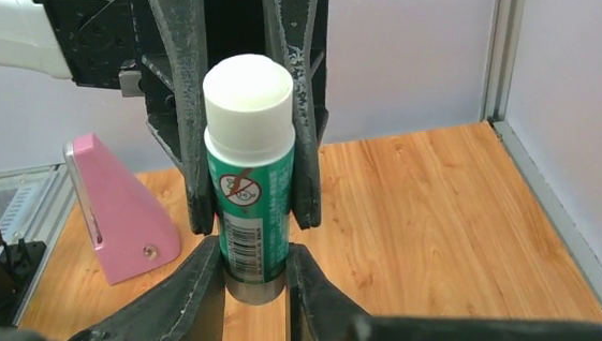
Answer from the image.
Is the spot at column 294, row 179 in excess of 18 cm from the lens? No
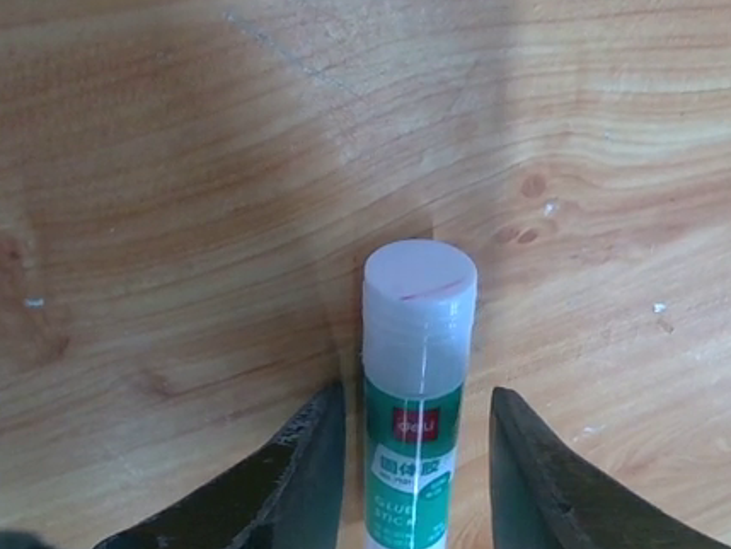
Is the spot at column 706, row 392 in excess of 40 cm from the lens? No
